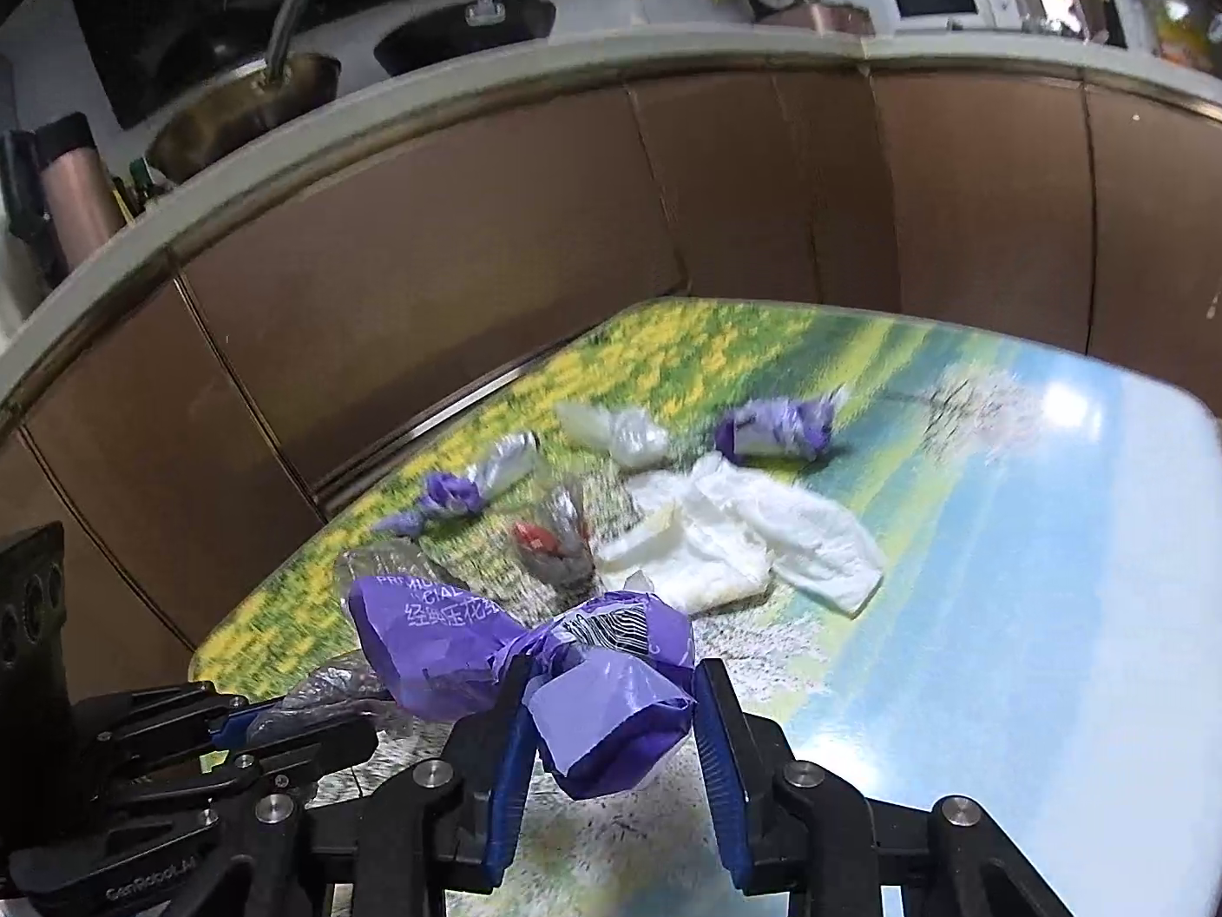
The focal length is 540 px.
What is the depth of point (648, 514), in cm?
25.7
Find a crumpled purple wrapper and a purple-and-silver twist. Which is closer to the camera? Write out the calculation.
Crumpled purple wrapper: pixel (605, 691), depth ≈ 8.8 cm
Purple-and-silver twist: pixel (466, 483), depth ≈ 33.2 cm
Depths: 8.8 < 33.2
Closer: crumpled purple wrapper
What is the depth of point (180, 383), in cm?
40.1
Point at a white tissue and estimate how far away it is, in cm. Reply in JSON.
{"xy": [744, 535], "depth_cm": 23.9}
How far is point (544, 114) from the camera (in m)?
0.48
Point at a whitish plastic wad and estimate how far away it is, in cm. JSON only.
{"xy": [614, 431], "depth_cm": 31.6}
